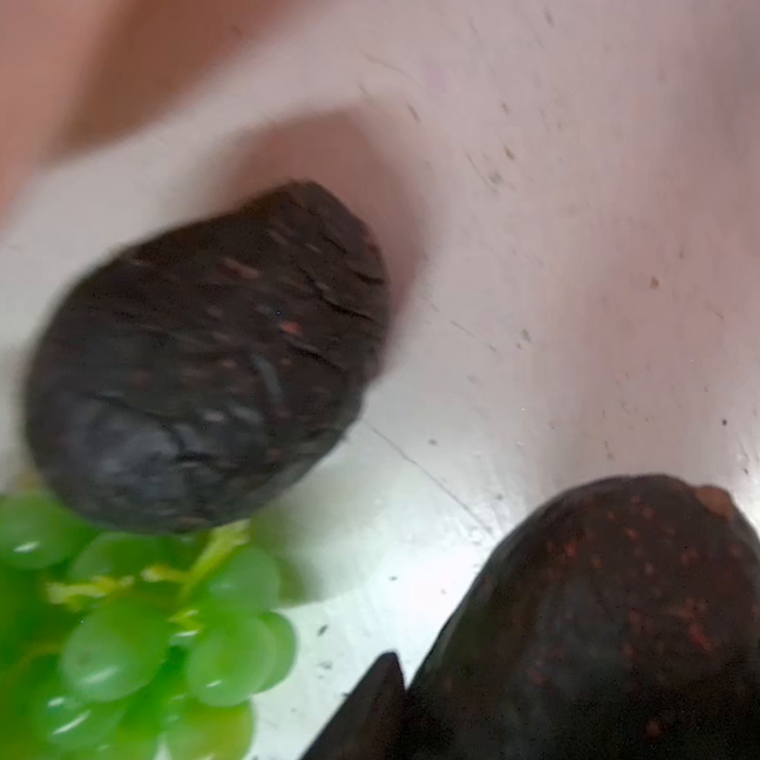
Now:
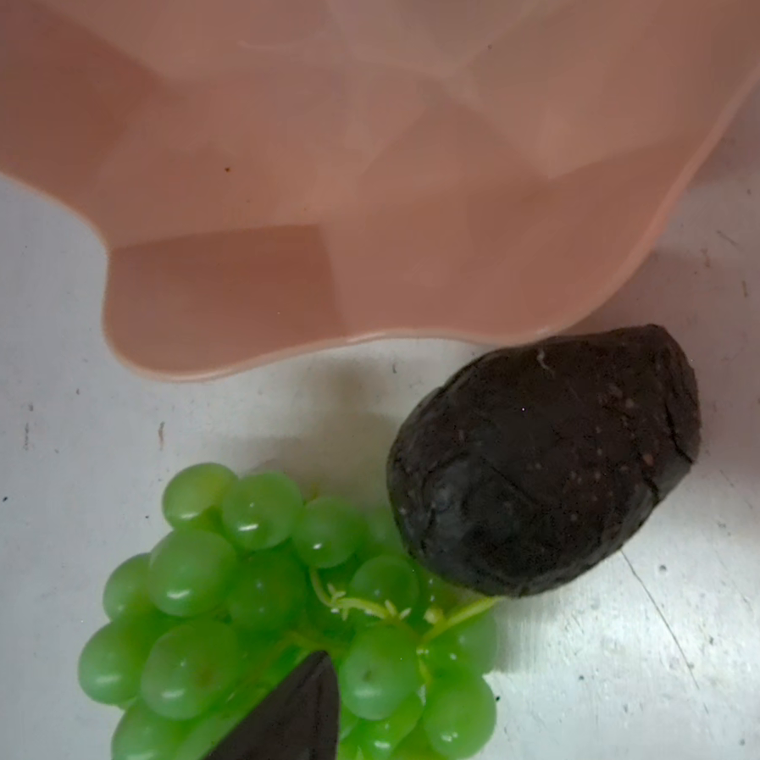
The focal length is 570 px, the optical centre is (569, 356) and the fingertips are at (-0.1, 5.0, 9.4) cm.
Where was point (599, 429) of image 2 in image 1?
[216, 312]
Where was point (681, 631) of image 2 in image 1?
[469, 498]
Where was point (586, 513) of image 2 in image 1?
[232, 407]
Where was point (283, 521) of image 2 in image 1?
out of view
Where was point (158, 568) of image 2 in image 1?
out of view
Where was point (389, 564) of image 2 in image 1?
[116, 540]
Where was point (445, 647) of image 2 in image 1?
[204, 600]
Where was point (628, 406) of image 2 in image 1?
[248, 276]
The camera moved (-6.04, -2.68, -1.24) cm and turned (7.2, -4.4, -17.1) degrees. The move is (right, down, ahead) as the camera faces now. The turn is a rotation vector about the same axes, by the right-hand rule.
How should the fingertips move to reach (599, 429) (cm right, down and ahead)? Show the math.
Match in image 1: (216, 312)
Lens distortion: small
With the camera's turn undone = (216, 312) rotated by (-7.2, 4.4, 17.1) degrees = (294, 293)
Parallax in x = 294 − 599 = -305 px
Pixels from centre = 294 − 569 = -275 px
Depth = (focal length × move right − pixels from centre × move ahead) ÷ parallax = (570 × (-6.04) − (-275) × (-1.24)) ÷ (-305) = (-3442.8 − 341) ÷ (-305) = -3783.8 ÷ (-305) = 12.4 cm
Right of the camera = (x − centre x) × depth ÷ focal length = (599 − 569) × 12.4 ÷ 570 = 0.7 cm
Down from the camera = (y − centre y) × depth ÷ focal length = (429 − 356) × 12.4 ÷ 570 = 1.6 cm
From the fingertips = (right, down, depth) − fingertips = (0.7, 1.6, 12.4) − (-0.1, 5.0, 9.4) = (0.8, -3.4, 3.0) cm
Is that point where the fingertips would close? no
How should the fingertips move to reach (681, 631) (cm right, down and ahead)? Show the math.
Match in image 1: (469, 498)
Lens distortion: small
With the camera's turn undone = (469, 498) rotated by (-7.2, 4.4, 17.1) degrees = (461, 543)
Parallax in x = 461 − 681 = -220 px
Pixels from centre = 461 − 569 = -108 px
Depth = (focal length × move right − pixels from centre × move ahead) ÷ parallax = (570 × (-6.04) − (-108) × (-1.24)) ÷ (-220) = (-3442.8 − 133.92) ÷ (-220) = -3576.72 ÷ (-220) = 16.3 cm
Right of the camera ≈ 3.2 cm
Down from the camera ≈ 7.4 cm
From the fingertips = (right, down, depth) − fingertips = (3.2, 7.4, 16.3) − (-0.1, 5.0, 9.4) = (3.3, 2.4, 6.9) cm
Is that point where the fingertips would close? no
